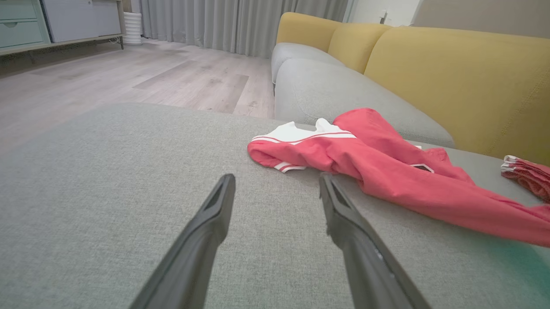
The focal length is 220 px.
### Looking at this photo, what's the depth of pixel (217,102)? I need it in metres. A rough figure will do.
approximately 1.51 m

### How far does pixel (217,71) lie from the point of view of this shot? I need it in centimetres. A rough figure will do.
approximately 226 cm

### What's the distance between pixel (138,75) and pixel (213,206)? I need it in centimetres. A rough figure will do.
approximately 207 cm

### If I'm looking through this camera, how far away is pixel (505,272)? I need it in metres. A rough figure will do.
approximately 0.20 m

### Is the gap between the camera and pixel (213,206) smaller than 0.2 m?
yes

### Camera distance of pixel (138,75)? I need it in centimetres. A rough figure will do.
approximately 172 cm

